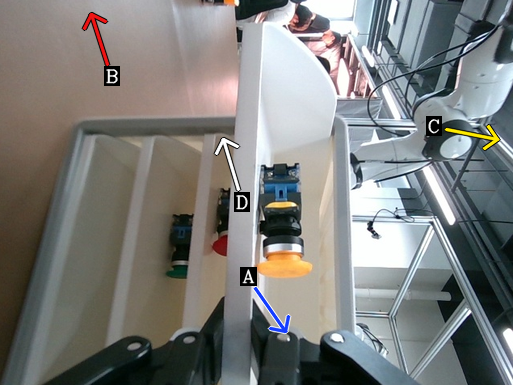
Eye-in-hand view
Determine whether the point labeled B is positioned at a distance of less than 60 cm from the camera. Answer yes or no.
yes
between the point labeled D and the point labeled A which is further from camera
the point labeled D
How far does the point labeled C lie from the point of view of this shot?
130.0 cm
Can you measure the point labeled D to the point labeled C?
144.1 cm
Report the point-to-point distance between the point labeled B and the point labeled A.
42.1 cm
